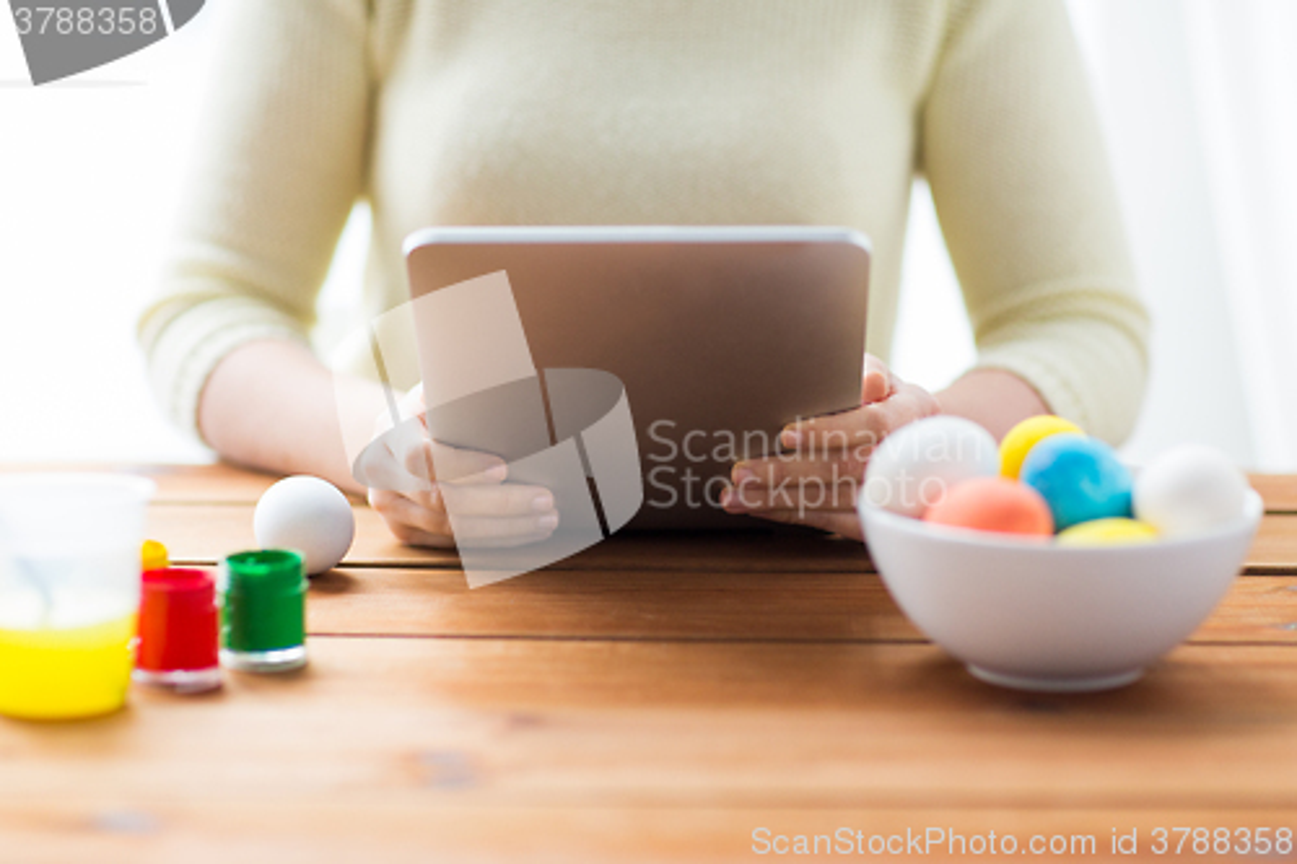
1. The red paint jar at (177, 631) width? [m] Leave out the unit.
0.030
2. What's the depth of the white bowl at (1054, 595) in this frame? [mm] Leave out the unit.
562
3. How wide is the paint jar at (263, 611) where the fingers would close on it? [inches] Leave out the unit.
1.2
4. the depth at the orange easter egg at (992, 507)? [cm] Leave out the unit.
57.5
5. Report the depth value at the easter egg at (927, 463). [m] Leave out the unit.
0.618
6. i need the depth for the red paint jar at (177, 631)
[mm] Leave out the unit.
599
